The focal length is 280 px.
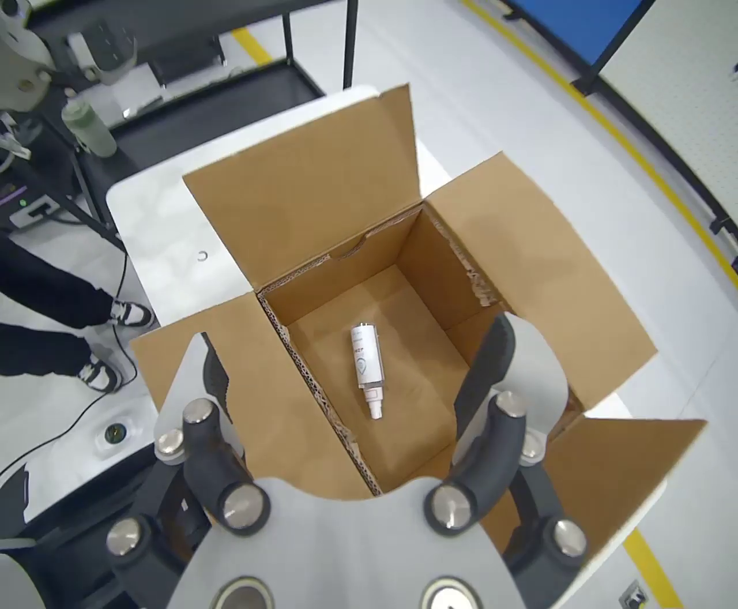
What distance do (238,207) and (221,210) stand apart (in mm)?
14

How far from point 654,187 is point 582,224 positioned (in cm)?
67.5

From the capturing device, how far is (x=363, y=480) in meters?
0.26

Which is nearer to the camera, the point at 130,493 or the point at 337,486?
the point at 337,486

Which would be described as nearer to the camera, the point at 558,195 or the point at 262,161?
the point at 262,161

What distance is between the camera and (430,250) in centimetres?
38.1

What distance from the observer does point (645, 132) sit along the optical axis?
5.099ft

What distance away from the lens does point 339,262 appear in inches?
13.82

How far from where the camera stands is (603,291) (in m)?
0.31

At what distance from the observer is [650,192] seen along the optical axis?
1.50 meters

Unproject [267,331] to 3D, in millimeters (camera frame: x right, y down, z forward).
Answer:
(-99, 28, 283)

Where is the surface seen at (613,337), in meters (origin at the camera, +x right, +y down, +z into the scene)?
(0.280, 0.036, 0.303)

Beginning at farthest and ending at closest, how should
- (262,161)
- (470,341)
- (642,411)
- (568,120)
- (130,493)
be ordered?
(568,120)
(642,411)
(130,493)
(470,341)
(262,161)

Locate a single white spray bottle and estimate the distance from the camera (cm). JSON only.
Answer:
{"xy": [366, 361], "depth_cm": 39.8}

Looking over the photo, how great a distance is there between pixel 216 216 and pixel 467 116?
1740mm

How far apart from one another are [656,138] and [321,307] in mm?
2364

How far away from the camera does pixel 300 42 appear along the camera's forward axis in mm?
1541

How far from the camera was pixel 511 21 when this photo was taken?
6.087ft
